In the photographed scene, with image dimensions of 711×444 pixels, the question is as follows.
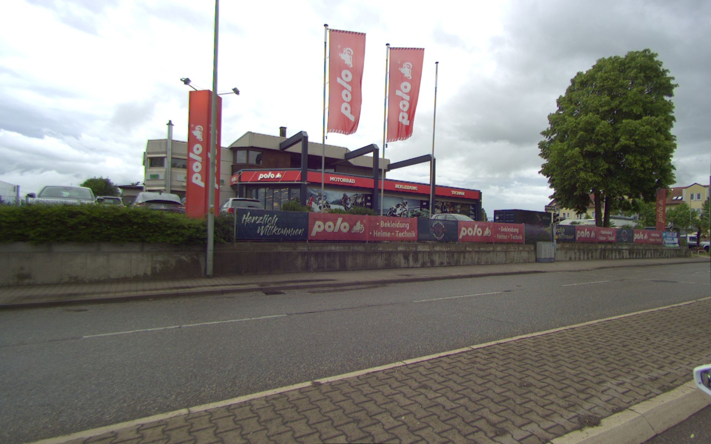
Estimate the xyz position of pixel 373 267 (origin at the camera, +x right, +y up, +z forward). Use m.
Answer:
(0.57, -1.57, 14.02)

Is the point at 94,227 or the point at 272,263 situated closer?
the point at 94,227

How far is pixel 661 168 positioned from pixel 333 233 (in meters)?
33.4

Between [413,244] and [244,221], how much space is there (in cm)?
704

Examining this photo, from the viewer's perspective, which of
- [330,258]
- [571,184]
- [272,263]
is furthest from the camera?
[571,184]

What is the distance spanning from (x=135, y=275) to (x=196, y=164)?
3.77 metres

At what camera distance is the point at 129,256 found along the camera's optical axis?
9.96m

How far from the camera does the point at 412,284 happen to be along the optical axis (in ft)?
35.3

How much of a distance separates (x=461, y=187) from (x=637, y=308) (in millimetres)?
34789

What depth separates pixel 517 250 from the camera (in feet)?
62.7

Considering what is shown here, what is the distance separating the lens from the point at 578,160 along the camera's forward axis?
31607 mm

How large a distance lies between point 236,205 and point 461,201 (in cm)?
3141

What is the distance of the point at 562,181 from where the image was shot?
34227 mm

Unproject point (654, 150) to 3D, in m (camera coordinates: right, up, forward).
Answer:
(24.09, 5.84, 29.66)

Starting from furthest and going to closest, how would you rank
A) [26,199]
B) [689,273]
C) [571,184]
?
1. [571,184]
2. [689,273]
3. [26,199]

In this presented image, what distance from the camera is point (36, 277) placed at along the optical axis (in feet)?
29.4

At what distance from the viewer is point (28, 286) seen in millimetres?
8428

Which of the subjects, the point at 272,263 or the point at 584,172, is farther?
the point at 584,172

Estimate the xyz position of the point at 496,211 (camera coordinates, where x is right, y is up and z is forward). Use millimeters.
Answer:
(13890, 1310, 36619)

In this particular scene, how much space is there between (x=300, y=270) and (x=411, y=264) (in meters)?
4.86

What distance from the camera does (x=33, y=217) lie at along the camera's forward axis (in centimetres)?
900

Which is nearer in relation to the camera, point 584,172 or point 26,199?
point 26,199

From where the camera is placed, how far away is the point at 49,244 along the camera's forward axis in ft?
30.2
